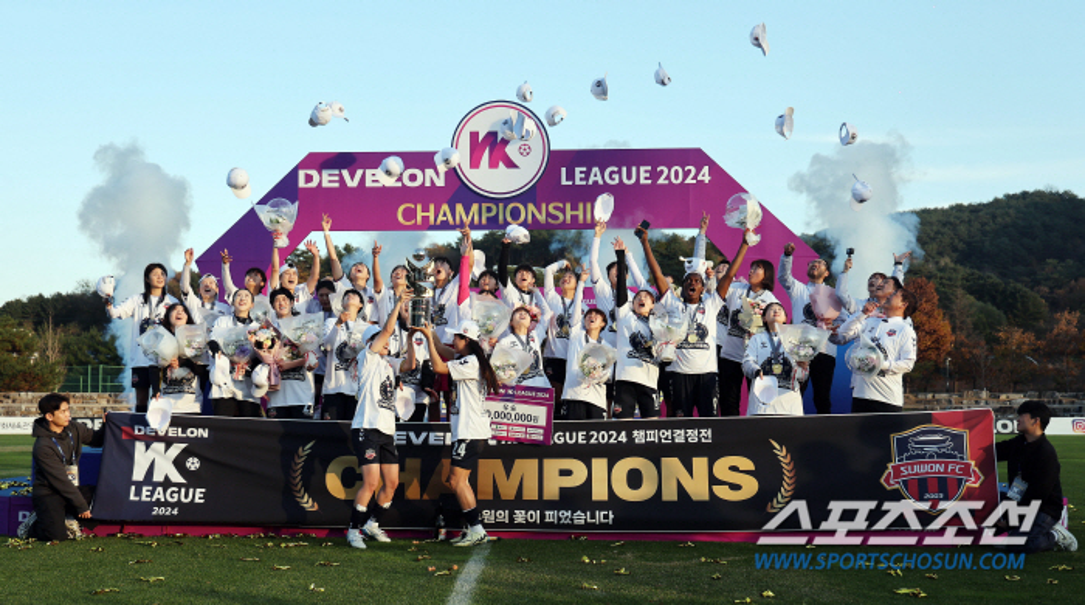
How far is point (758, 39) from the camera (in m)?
10.586
